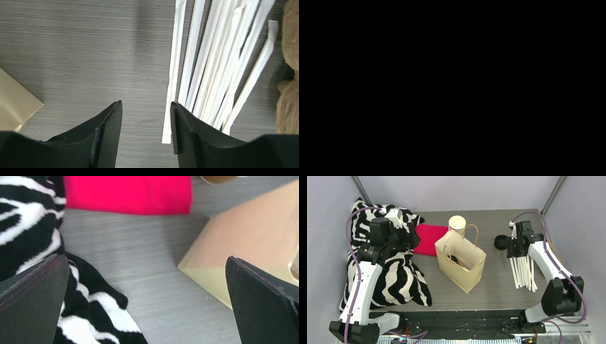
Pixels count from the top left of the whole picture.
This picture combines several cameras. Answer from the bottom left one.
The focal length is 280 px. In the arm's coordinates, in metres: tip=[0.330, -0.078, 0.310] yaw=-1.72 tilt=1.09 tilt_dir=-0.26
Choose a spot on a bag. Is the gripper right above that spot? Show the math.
Bag: pixel (264, 233)
Going straight down, the gripper lands at: (109, 275)
Gap right in the image ≈ 0.132 m
Gap up in the image ≈ 0.035 m
Image right, in the arm's axes = (cos(yaw), sin(yaw)) = (cos(-1.72), sin(-1.72)) = (-0.149, -0.989)
Image up, in the arm's axes = (-sin(yaw), cos(yaw)) = (0.989, -0.149)
Move = gap right * image right + gap up * image up = 0.132 * (-0.149, -0.989) + 0.035 * (0.989, -0.149) = (0.015, -0.136) m
Goal = tip + move = (0.330, -0.078) + (0.015, -0.136) = (0.345, -0.214) m
Length of the move = sqrt(0.015^2 + (-0.136)^2) = 0.137 m
Lined up (within 0.02 m)? 0.137 >= 0.02, so no
